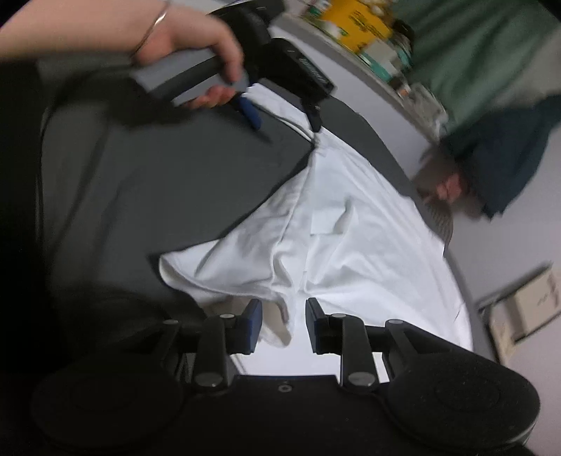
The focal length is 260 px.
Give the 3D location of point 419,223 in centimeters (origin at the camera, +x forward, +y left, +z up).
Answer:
(55.3, -31.7, 4.9)

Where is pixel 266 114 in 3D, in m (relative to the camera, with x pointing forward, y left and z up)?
(0.392, 0.030, 0.214)

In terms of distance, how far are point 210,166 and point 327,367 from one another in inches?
8.96

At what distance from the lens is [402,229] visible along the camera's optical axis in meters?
0.491

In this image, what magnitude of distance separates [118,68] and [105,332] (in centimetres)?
32.9

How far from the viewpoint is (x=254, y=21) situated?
0.538ft

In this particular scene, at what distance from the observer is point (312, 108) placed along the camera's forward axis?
0.840ft

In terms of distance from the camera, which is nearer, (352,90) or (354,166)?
(354,166)

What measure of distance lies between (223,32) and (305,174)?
22.2 centimetres

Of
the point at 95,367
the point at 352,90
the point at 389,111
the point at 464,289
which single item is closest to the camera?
the point at 95,367

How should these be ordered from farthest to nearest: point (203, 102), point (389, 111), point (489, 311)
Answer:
point (489, 311)
point (389, 111)
point (203, 102)

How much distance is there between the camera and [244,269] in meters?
0.210

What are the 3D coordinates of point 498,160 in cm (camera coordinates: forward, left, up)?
(103.2, -119.8, 47.3)

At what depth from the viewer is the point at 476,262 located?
1503 millimetres

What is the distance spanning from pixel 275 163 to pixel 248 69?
13.5cm

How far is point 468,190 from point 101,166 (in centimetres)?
174.9

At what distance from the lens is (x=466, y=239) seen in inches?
60.99

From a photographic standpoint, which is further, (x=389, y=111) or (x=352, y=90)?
(x=389, y=111)

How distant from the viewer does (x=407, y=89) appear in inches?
46.54

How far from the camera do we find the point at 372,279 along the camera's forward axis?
331 mm

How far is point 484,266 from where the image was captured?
1.463 metres

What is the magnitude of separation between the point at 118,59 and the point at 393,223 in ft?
1.800
